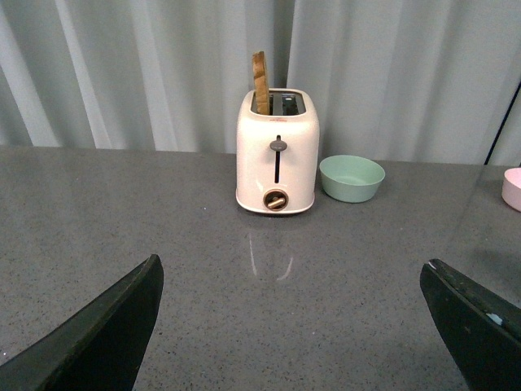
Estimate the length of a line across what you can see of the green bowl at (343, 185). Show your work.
True size ≈ 11.4 cm
Opposite edges: (321, 178), (383, 178)
Size in pixels = 383 − 321 = 62 px
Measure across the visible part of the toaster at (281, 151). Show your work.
True size ≈ 12.2 cm
Opposite edges: (236, 151), (317, 152)
Size in pixels = √((317 − 236)² + (152 − 151)²) = 81 px
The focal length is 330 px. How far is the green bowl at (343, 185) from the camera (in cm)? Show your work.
Depth = focal length × true size ÷ size in pixels = 330 × 11.4 ÷ 62 = 60.7 cm
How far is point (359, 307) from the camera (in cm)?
39.1
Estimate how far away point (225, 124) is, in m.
0.73
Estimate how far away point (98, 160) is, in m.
0.74
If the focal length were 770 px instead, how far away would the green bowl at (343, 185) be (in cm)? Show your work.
Depth = focal length × true size ÷ size in pixels = 770 × 11.4 ÷ 62 = 141.6 cm
